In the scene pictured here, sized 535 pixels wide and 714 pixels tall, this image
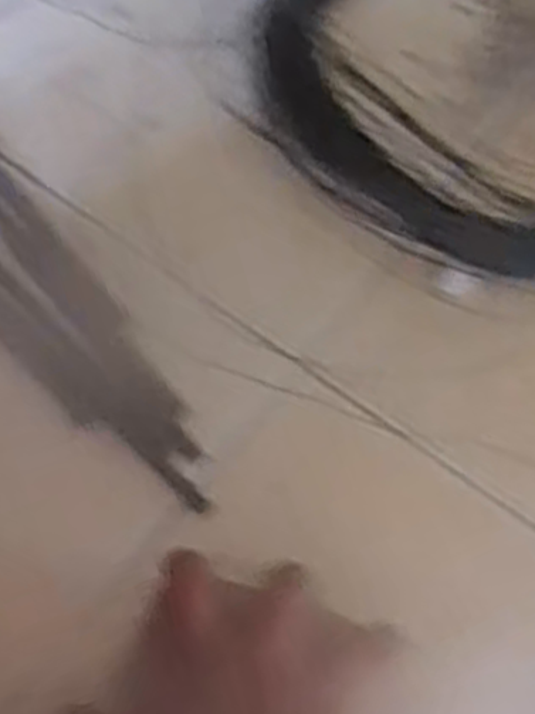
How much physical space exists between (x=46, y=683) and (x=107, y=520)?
0.089 metres

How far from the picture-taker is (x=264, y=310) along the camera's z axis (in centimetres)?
59.5

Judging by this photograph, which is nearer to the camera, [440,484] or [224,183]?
[440,484]

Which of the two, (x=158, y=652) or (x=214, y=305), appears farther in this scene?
(x=214, y=305)

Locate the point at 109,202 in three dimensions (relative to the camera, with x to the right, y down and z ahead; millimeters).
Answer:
(-91, -88, 628)

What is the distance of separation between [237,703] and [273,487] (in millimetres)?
152

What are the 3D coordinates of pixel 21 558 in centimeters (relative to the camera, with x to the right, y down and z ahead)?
(-12.7, 10.4, 54.1)

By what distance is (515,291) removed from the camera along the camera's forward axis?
584mm

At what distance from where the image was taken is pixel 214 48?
2.174ft

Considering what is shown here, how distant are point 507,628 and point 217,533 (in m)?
0.155

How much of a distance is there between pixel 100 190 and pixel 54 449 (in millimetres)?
161

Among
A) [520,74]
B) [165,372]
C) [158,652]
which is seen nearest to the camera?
[158,652]

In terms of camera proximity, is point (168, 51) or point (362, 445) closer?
point (362, 445)

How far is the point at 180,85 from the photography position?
654 mm

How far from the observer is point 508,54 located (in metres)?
0.668

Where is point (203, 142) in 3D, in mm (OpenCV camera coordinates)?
(-37, -124, 639)

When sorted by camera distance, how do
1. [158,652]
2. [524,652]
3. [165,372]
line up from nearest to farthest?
[158,652] < [524,652] < [165,372]

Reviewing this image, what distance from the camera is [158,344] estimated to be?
0.586 m

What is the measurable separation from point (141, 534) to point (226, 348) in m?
0.114

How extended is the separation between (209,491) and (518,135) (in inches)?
11.20

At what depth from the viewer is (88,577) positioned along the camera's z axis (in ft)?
1.759

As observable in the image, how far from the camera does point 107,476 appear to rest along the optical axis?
1.829ft

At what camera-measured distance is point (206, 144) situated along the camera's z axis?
63.8 cm
